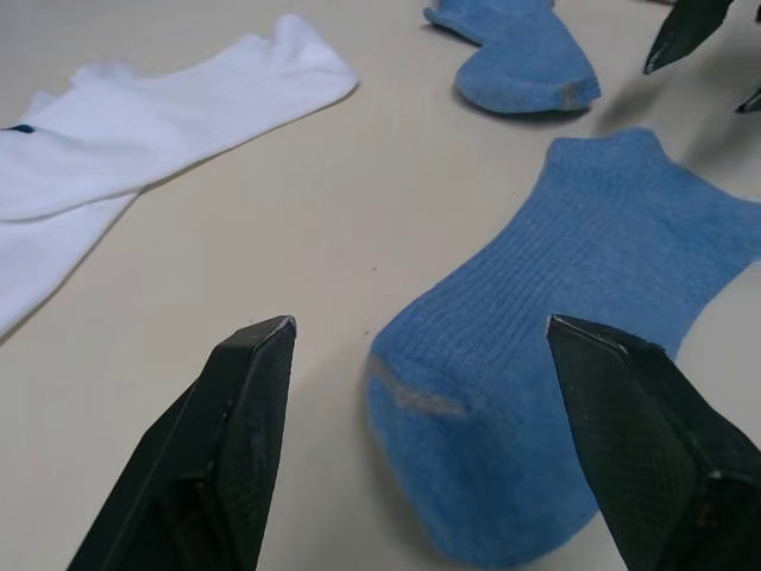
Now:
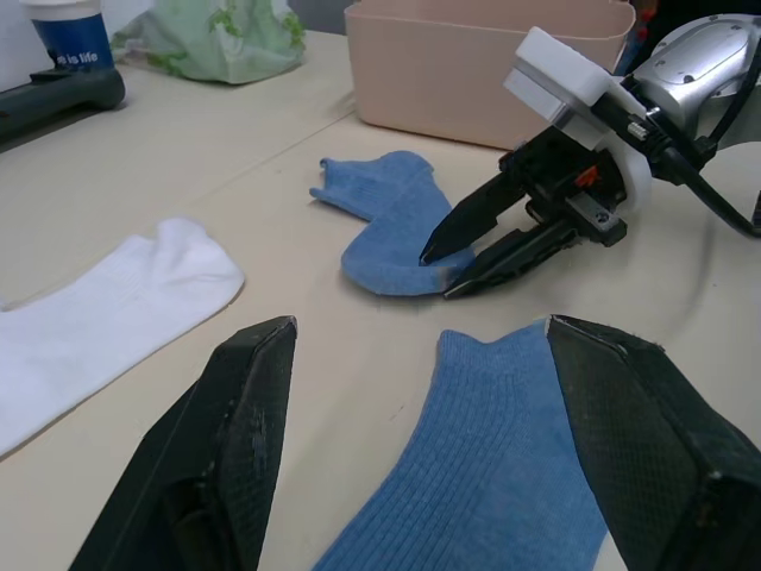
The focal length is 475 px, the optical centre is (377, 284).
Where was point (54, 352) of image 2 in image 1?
[186, 113]
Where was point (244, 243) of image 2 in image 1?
[356, 52]
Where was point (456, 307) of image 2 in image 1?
[568, 123]
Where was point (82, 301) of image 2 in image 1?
[208, 79]
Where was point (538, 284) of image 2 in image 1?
[656, 114]
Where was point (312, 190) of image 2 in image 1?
[426, 11]
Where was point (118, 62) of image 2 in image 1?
out of view
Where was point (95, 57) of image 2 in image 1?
out of view
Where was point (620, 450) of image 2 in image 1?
on the gripper
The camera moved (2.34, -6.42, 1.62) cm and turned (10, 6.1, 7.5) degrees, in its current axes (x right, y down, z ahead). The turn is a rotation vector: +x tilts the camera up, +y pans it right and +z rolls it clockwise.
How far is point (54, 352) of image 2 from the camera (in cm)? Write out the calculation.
In image 1: (186, 113)
Lens distortion: small
Without the rotation = (186, 113) rotated by (-10, -6.1, -7.5) degrees = (118, 225)
Parallax in y = 225 - 352 = -127 px
Pixels from centre = 225 - 284 = -59 px
Depth = (focal length · move down - pixels from centre · move ahead) / parallax = (475 · (-6.42) - (-59) · 1.62) / (-127) = (-3049.5 - (-95.58)) / (-127) = -2953.92 / (-127) = 23.3 cm
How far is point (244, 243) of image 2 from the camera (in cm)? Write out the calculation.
In image 1: (356, 52)
Lens distortion: small
Without the rotation = (356, 52) rotated by (-10, -6.1, -7.5) degrees = (284, 153)
Parallax in y = 153 - 243 = -90 px
Pixels from centre = 153 - 284 = -131 px
Depth = (focal length · move down - pixels from centre · move ahead) / parallax = (475 · (-6.42) - (-131) · 1.62) / (-90) = (-3049.5 - (-212.22)) / (-90) = -2837.28 / (-90) = 31.5 cm
